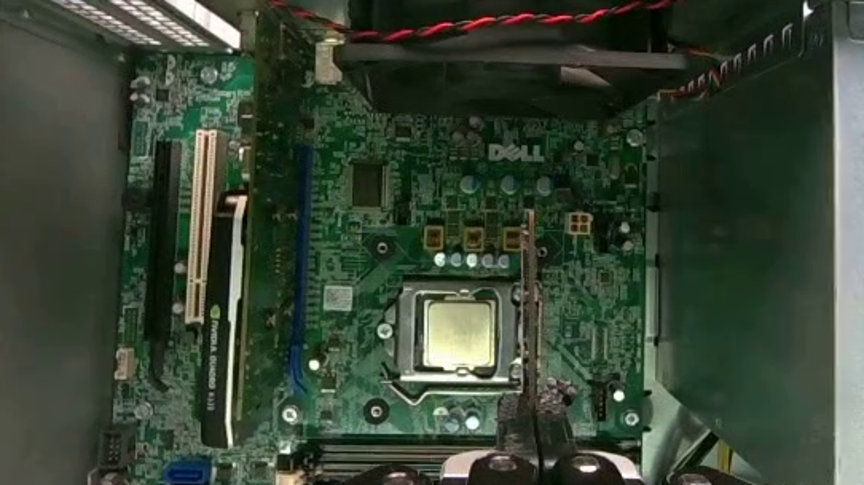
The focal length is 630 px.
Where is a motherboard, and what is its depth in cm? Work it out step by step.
Location: (322, 251)
Endpoints: (123, 282), (644, 289)
Size in the image = sqrt((644 - 123)^2 + (289 - 282)^2) = 521 px
Real size: about 24.3 cm
Depth = focal length * real size / size in the image = 630 * 24.3 / 521 = 29.4 cm
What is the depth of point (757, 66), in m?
0.207
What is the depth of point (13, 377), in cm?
22.8
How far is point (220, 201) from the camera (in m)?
0.227
